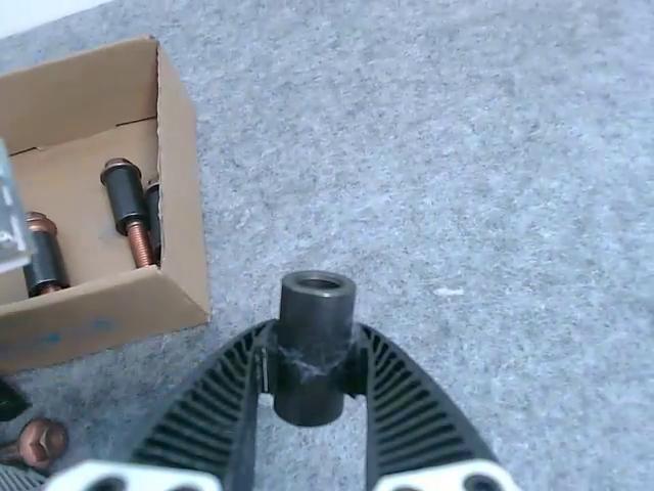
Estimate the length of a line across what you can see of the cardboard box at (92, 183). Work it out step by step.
Real size ≈ 15.7 cm
Endpoints: (83, 52), (105, 348)
Size in pixels = √((105 − 83)² + (348 − 52)²) = 297 px
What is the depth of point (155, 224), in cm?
23.6
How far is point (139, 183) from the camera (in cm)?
24.9
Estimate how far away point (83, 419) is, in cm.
20.2
